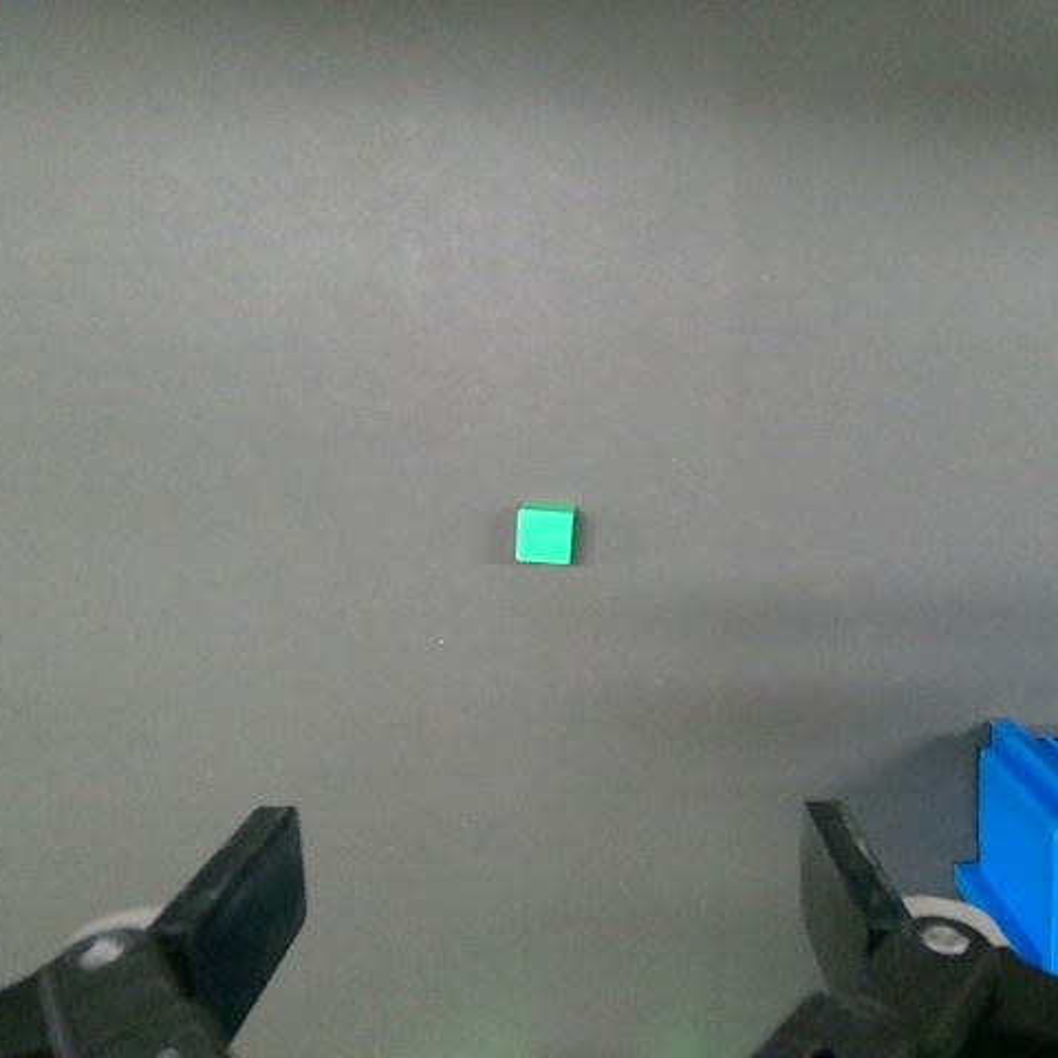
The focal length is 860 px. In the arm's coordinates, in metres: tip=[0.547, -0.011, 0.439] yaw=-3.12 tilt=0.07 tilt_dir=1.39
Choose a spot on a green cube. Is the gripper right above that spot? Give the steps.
Green cube: at (545, 523)
Spot straight below the gripper: (603, 529)
Offset right in the image ≈ -0.039 m
Offset up in the image ≈ 0.008 m
Image right, in the arm's axes = (cos(yaw), sin(yaw)) = (cos(-3.12), sin(-3.12)) = (-1.000, -0.022)
Image up, in the arm's axes = (-sin(yaw), cos(yaw)) = (0.022, -1.000)
Move = offset right × image right + offset up × image up = -0.039 × (-1.000, -0.022) + 0.008 × (0.022, -1.000) = (0.039, -0.007) m
Goal = tip + move = (0.547, -0.011) + (0.039, -0.007) = (0.586, -0.018) m
Distance to move = √(0.039² + (-0.007)²) = 0.040 m
Lined up (within 0.02 m)? 0.040 ≥ 0.02, so no
